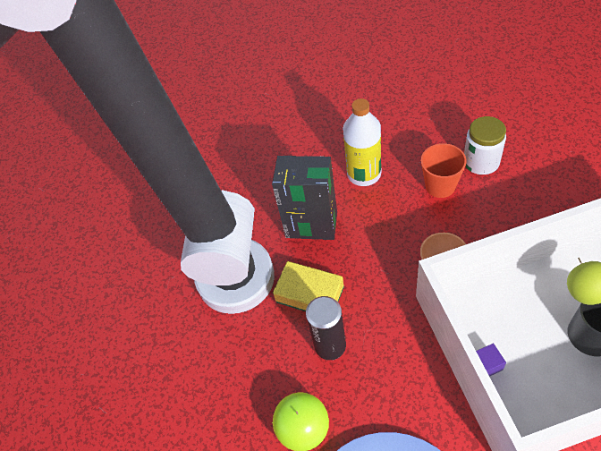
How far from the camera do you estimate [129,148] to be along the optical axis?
0.737 m

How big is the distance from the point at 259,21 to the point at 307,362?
2.967 feet

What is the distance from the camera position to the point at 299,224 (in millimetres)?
1079

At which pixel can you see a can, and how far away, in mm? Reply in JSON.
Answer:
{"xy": [326, 327], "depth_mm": 873}

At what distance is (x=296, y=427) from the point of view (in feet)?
2.800

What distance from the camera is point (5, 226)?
122.4cm

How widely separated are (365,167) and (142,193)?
46.2 centimetres

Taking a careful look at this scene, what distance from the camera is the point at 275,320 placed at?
1033mm

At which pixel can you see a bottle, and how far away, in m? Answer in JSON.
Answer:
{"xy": [362, 145], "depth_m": 1.073}

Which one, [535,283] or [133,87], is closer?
[133,87]

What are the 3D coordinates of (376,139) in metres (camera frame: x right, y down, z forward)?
(0.138, -0.155, 1.076)

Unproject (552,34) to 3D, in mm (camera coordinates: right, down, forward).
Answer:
(564, -428, 1344)

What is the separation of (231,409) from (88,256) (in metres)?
0.432

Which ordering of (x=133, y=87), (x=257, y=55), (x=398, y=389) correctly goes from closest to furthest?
(x=133, y=87)
(x=398, y=389)
(x=257, y=55)

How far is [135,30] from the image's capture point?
153.8 cm

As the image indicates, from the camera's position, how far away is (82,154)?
1313 millimetres

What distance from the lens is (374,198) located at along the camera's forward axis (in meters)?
1.153

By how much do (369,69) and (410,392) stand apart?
74.2cm

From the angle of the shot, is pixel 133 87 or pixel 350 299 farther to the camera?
pixel 350 299

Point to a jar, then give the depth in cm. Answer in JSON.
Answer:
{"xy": [485, 145], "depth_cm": 108.2}
